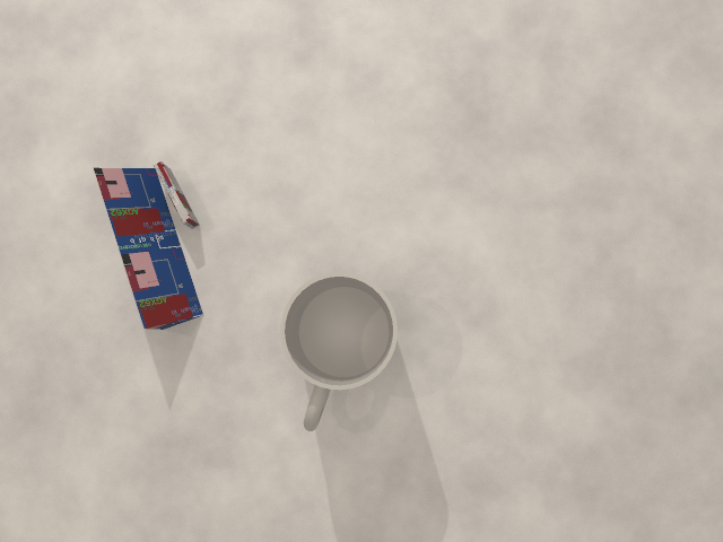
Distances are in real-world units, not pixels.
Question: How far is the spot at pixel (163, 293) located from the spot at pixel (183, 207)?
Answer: around 70 millimeters

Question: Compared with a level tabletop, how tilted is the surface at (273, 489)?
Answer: around 0 degrees

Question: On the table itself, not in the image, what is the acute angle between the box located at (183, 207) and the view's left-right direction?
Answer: around 62 degrees

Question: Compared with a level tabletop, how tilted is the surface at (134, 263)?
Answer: around 53 degrees

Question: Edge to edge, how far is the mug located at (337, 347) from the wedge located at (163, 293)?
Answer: around 78 millimeters

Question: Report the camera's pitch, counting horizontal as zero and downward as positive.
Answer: around 84 degrees

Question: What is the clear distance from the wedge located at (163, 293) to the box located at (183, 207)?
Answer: around 5 millimeters

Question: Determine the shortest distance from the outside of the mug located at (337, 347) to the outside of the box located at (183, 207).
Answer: around 111 millimeters

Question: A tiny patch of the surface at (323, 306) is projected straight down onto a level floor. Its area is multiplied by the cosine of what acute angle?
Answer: around 0 degrees

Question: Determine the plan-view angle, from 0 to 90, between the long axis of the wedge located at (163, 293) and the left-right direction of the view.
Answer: around 71 degrees

